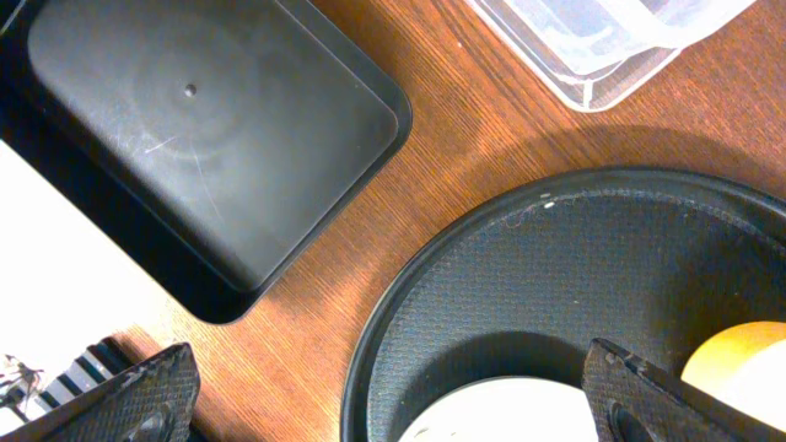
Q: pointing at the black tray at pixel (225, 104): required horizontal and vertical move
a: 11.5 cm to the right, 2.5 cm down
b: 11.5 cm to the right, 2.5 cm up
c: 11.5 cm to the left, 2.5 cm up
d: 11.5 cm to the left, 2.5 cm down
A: c: 11.5 cm to the left, 2.5 cm up
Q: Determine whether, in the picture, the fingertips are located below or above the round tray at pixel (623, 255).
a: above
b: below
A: b: below
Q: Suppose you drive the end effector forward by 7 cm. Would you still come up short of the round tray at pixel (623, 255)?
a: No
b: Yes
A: b: Yes
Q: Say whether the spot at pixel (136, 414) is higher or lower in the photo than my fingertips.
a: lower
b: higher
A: a: lower
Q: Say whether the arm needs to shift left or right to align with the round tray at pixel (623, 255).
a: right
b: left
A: a: right
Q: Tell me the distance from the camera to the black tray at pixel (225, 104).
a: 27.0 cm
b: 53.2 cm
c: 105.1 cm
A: a: 27.0 cm
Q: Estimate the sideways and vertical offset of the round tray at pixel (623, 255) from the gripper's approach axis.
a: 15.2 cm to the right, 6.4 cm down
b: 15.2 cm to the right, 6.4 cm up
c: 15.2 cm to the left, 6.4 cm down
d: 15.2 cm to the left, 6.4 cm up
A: a: 15.2 cm to the right, 6.4 cm down
